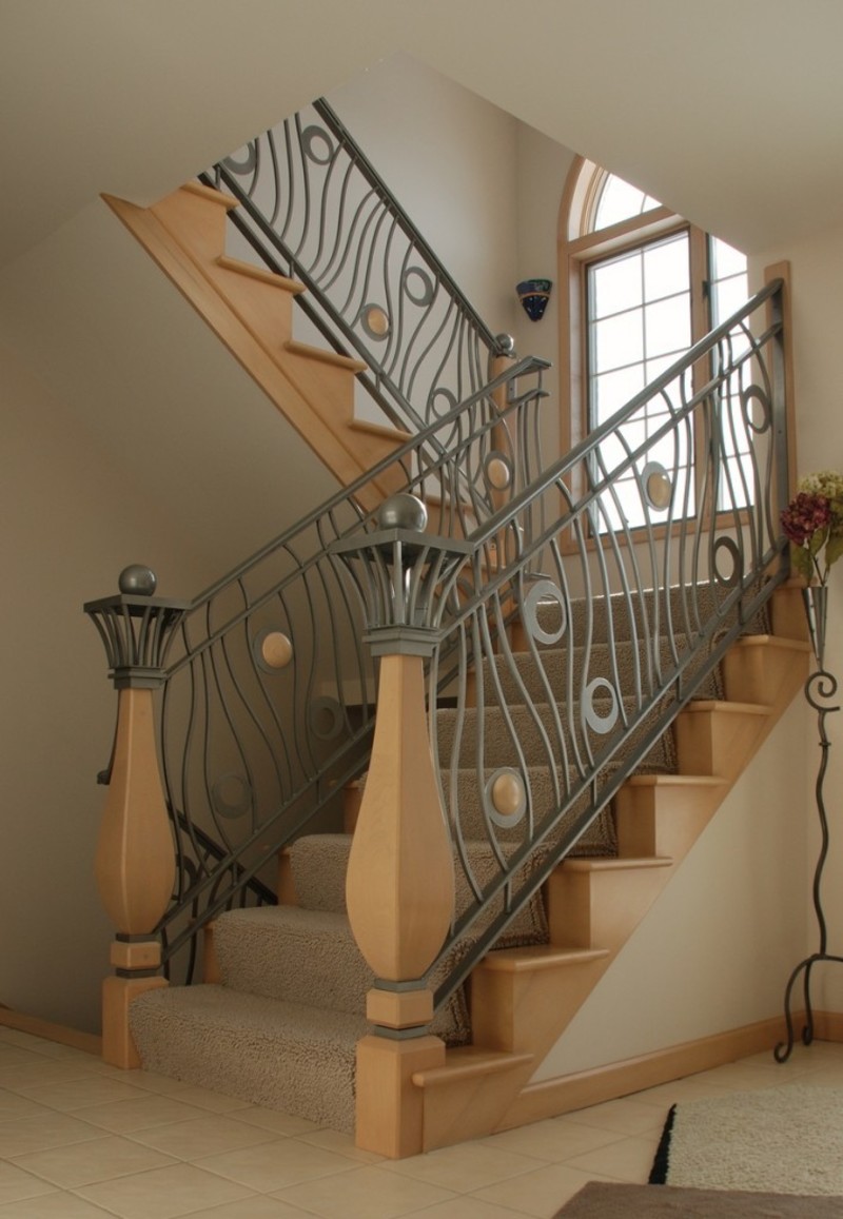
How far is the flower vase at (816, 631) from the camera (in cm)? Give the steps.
Endpoints: (818, 585), (817, 669)
True size ≈ 26.3 cm
Apparent size = √((818 − 817)² + (669 − 585)²) = 84 px
Focal length ≈ 1210 px
Depth = focal length × true size / apparent size = 1210 × 26.3 / 84 = 378.8 cm
